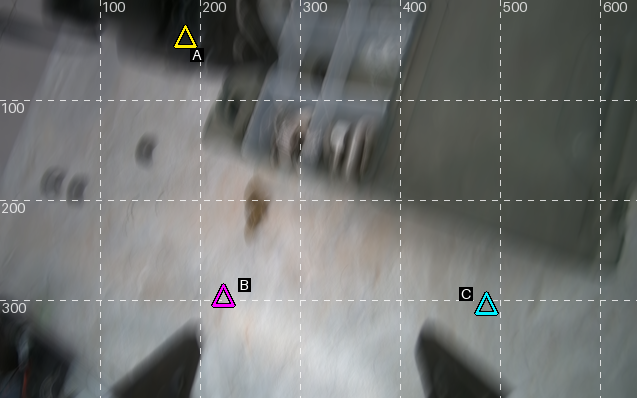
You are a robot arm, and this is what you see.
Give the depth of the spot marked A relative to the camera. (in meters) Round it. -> 0.13 metres
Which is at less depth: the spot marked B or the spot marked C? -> the spot marked C
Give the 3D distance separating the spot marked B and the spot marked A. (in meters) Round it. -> 0.25 metres
